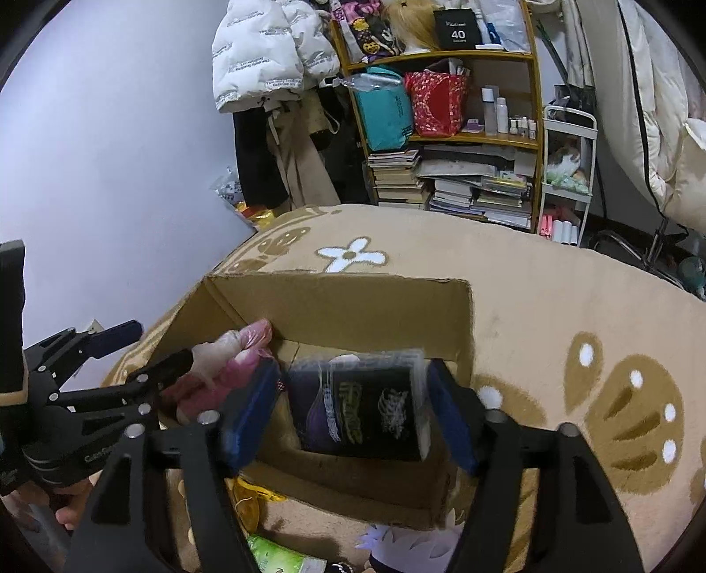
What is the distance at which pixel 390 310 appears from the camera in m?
0.202

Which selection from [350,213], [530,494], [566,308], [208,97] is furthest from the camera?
[208,97]

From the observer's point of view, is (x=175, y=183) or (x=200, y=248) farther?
(x=200, y=248)

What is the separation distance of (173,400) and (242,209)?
1.080 meters

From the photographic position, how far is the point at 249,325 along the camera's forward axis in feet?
0.888

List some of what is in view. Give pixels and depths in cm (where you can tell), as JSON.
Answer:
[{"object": "blanket", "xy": [573, 309], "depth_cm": 24.2}, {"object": "box", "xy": [344, 300], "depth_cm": 21.1}, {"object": "green packet", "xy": [278, 556]}, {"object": "white-haired figure plush", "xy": [405, 547]}]

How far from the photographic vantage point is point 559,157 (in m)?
0.667

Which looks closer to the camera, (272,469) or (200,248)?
(272,469)

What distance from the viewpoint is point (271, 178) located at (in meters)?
1.015

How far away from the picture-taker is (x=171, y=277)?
41.19 inches

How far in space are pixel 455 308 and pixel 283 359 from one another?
0.626ft

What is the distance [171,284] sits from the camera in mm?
1055

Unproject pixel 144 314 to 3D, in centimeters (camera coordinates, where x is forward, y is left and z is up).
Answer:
(96.3, 93.6, -9.8)

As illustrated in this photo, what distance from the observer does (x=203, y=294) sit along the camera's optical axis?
0.244m

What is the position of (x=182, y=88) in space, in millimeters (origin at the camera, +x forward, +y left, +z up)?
(759, 744, 893)

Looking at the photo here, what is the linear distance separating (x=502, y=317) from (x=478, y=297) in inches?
1.58

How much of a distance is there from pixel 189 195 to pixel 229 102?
0.530 meters

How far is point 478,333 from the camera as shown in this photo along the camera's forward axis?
0.855 ft
